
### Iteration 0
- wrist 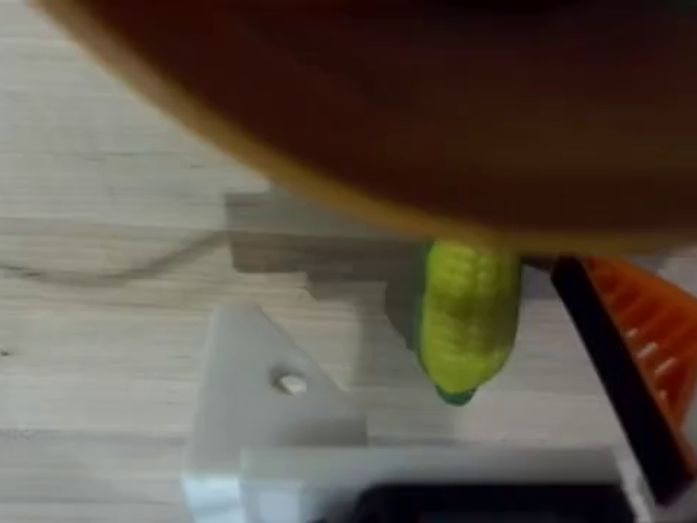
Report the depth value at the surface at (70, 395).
About 219 mm
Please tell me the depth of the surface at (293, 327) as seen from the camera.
About 205 mm

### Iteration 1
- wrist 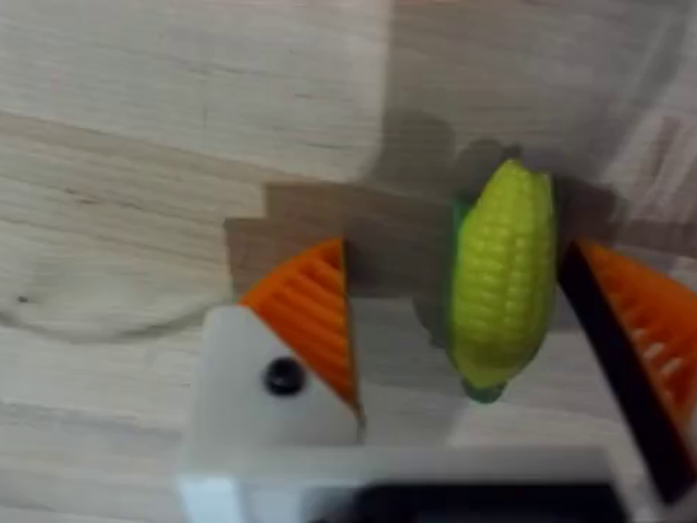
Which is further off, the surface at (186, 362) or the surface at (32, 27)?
The surface at (186, 362)
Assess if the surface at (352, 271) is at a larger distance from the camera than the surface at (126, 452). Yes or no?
No
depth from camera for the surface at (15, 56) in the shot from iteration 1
About 156 mm
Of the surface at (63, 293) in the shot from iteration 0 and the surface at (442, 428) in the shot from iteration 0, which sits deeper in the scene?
The surface at (442, 428) in the shot from iteration 0
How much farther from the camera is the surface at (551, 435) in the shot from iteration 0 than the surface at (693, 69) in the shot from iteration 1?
77 mm
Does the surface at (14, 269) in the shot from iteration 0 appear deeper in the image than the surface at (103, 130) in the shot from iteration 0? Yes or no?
Yes
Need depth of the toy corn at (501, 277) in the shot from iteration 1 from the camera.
About 180 mm
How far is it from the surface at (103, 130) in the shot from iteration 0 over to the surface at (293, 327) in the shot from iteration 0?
About 97 mm
